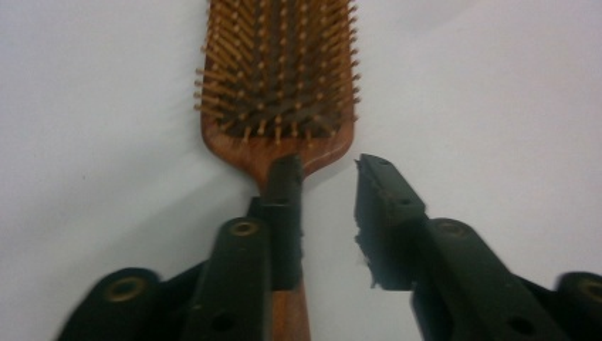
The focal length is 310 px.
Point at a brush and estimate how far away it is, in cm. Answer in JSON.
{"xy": [277, 93], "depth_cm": 15.8}
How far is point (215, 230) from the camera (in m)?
0.162
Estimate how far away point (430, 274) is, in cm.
6.3
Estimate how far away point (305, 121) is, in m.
0.159
